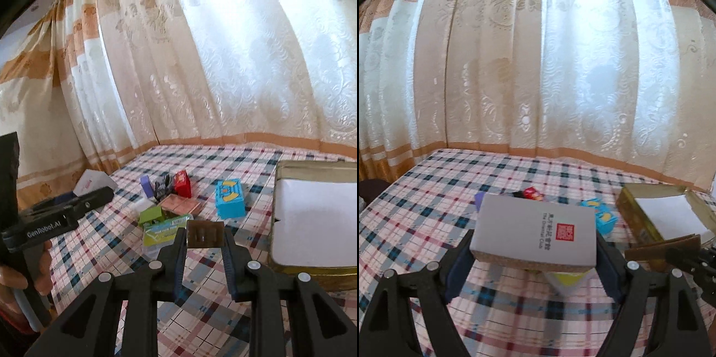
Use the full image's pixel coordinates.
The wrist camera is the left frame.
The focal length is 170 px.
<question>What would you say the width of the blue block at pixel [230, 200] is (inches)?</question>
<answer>1.8 inches</answer>
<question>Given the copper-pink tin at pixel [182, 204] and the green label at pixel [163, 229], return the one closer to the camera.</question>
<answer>the green label</answer>
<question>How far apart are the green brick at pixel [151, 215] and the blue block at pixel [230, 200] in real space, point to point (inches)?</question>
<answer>4.9 inches</answer>
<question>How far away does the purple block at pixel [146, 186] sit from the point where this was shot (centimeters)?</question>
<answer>34.5 centimeters</answer>
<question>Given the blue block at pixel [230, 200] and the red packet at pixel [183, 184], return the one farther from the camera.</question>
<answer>the red packet</answer>
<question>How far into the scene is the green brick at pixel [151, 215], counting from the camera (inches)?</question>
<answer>10.0 inches</answer>
